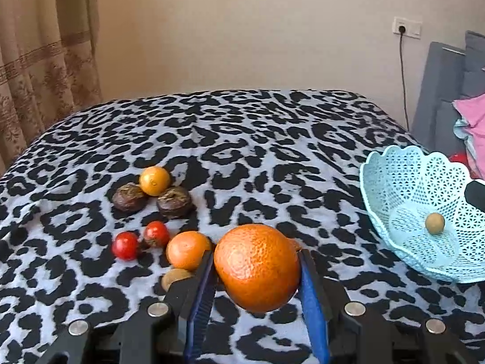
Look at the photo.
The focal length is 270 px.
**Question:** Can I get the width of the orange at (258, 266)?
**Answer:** ~32 millimetres.

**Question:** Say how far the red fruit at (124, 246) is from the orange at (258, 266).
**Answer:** ~199 millimetres.

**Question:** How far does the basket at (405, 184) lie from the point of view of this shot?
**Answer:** ~339 millimetres.

